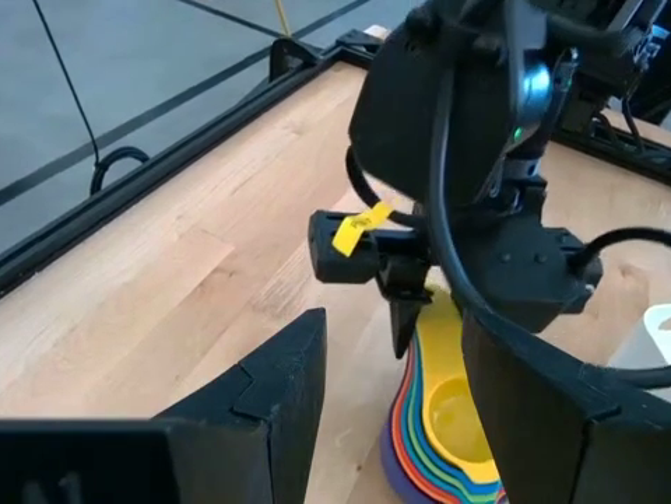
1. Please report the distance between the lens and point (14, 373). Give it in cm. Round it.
31
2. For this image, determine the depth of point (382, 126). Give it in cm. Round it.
17
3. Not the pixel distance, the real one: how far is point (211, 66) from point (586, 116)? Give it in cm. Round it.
214
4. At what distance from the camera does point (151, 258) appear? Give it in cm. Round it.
40
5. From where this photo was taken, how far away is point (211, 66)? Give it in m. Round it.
2.35
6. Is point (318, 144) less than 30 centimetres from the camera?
no
